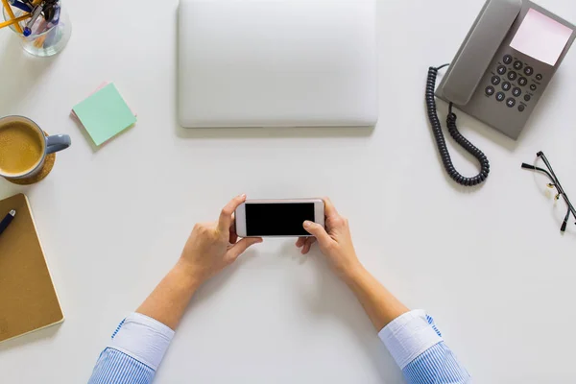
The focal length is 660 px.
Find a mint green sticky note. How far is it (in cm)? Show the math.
Location: (105, 114)
Endpoints: (81, 121), (128, 107)
Span in the image = sqrt((128 - 81)**2 + (121 - 107)**2) = 49 px
Physical span ~ 8.0 cm
Distance from the camera = focal length * physical span / span in the image = 660 * 8.0 / 49 = 107.8 cm
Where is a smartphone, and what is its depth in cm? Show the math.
Location: (277, 217)
Endpoints: (236, 222), (324, 212)
Span in the image = sqrt((324 - 236)**2 + (222 - 212)**2) = 89 px
Physical span ~ 13.7 cm
Distance from the camera = focal length * physical span / span in the image = 660 * 13.7 / 89 = 101.6 cm
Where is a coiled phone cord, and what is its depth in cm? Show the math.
Location: (454, 136)
Endpoints: (428, 69), (474, 184)
Span in the image = sqrt((474 - 428)**2 + (184 - 69)**2) = 124 px
Physical span ~ 20.3 cm
Distance from the camera = focal length * physical span / span in the image = 660 * 20.3 / 124 = 108.0 cm
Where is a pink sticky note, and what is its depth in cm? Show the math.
Location: (541, 37)
Endpoints: (516, 32), (565, 45)
Span in the image = sqrt((565 - 516)**2 + (45 - 32)**2) = 51 px
Physical span ~ 8.1 cm
Distance from the camera = focal length * physical span / span in the image = 660 * 8.1 / 51 = 104.8 cm
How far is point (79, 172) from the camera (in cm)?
106.2
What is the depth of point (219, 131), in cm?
107.4
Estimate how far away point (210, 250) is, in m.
1.028
